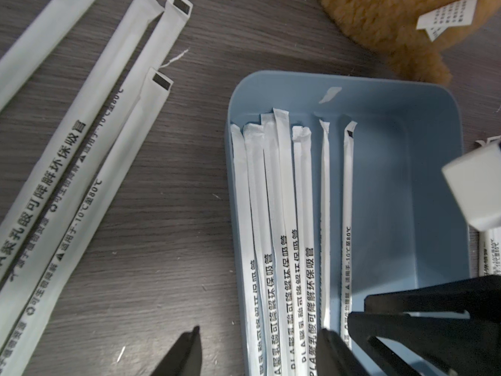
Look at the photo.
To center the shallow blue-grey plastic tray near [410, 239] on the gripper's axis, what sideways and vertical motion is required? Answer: 14 centimeters right / 4 centimeters down
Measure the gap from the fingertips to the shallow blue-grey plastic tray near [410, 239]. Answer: 19 centimeters
